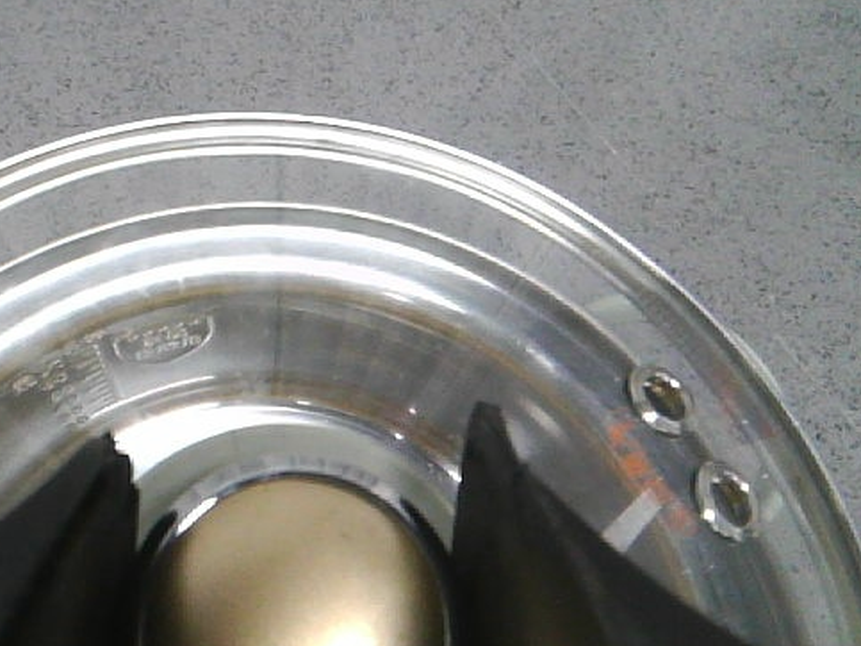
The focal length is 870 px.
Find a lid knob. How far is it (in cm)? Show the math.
Location: (293, 629)
Edge pixels: (139, 628), (451, 628)
Apparent size = 451 - 139 = 312 px
Real size: about 3.7 cm
Distance from the camera = focal length * real size / apparent size = 870 * 3.7 / 312 = 10.3 cm
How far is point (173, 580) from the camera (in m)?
0.104
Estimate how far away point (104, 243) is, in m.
0.178
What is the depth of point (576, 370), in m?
0.177
